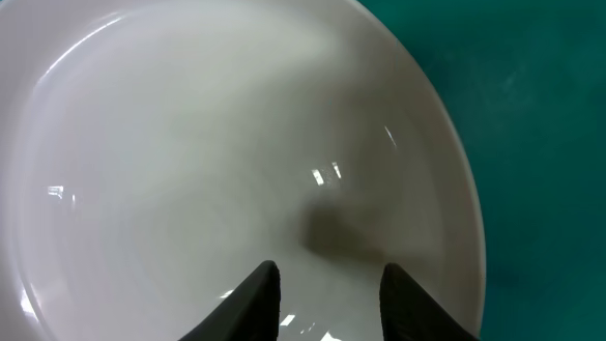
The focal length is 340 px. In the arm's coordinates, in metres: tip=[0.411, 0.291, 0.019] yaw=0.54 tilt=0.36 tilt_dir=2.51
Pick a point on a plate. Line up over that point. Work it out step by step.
Plate: pixel (229, 137)
Going straight down, the gripper lands at: (337, 252)
Gap right in the picture ≈ -0.040 m
Gap up in the picture ≈ 0.039 m
Picture right, in the arm's axes = (cos(yaw), sin(yaw)) = (cos(0.54), sin(0.54)) = (0.858, 0.514)
Picture up, in the arm's axes = (-sin(yaw), cos(yaw)) = (-0.514, 0.858)
Move = gap right × picture right + gap up × picture up = -0.040 × (0.858, 0.514) + 0.039 × (-0.514, 0.858) = (-0.054, 0.013) m
Target = tip + move = (0.411, 0.291) + (-0.054, 0.013) = (0.357, 0.304) m
Distance to move = √((-0.054)² + 0.013²) = 0.056 m
Already lined up (within 0.02 m)? 0.056 ≥ 0.02, so no
